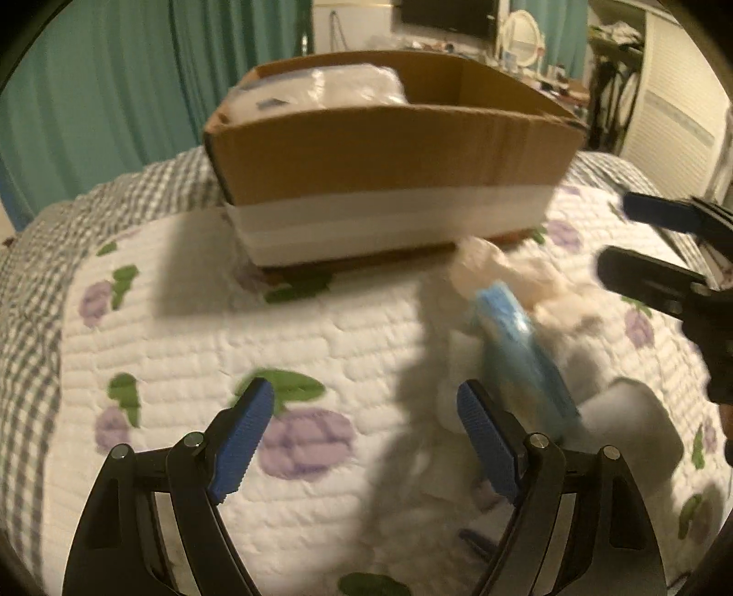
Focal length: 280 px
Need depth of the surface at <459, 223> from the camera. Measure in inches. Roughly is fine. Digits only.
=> 6
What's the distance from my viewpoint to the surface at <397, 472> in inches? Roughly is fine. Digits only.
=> 5
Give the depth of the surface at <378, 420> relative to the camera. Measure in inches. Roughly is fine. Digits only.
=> 5
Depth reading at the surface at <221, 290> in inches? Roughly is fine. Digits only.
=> 7
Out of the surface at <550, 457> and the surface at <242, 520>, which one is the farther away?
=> surface at <242, 520>
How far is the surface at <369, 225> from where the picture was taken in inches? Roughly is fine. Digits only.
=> 6
